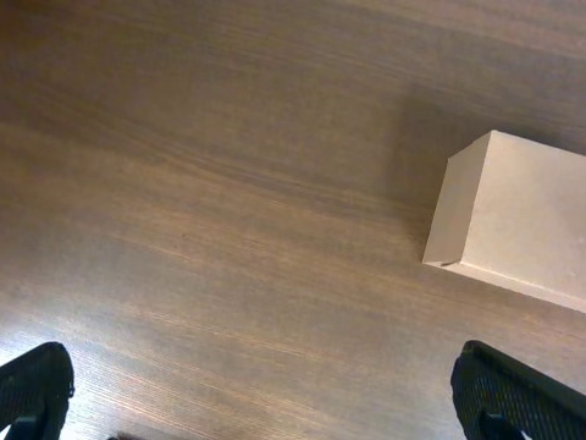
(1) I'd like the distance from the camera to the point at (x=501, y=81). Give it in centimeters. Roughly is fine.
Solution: 51 centimeters
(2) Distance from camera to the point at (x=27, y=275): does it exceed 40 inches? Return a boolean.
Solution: False
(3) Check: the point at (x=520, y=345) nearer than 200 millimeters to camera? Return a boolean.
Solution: False
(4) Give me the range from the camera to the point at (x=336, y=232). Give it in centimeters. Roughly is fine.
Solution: 48 centimeters
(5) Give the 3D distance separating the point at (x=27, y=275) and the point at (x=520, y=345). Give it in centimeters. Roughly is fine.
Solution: 59 centimeters
